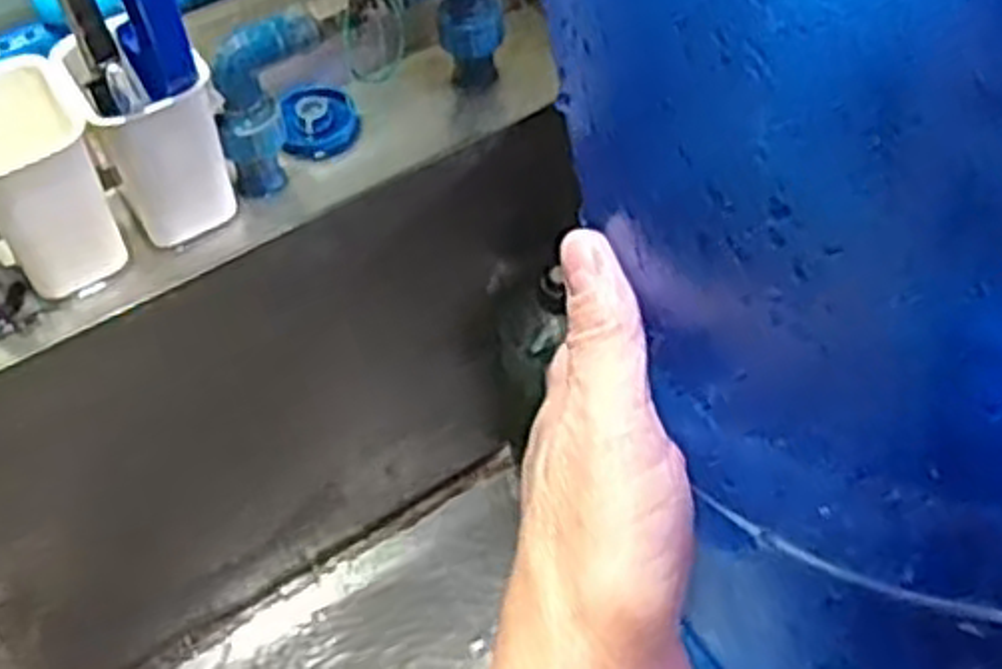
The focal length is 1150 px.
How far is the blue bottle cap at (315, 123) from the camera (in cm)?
76.3
